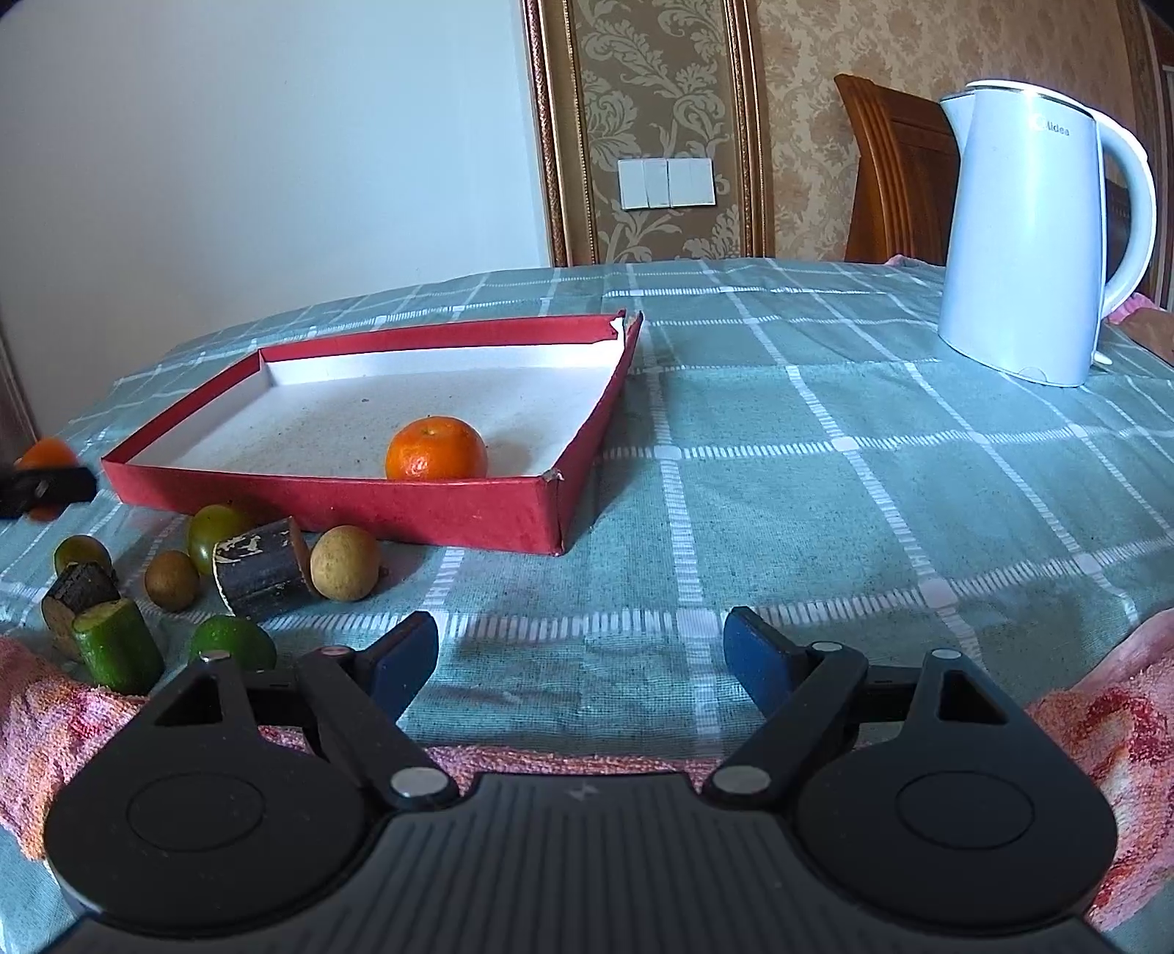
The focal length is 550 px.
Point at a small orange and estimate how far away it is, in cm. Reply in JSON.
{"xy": [434, 448], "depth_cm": 21.8}
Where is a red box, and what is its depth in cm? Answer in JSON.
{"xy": [320, 405], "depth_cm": 35.5}
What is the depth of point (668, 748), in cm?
13.3
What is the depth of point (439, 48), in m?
0.69
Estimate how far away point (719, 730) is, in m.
0.14
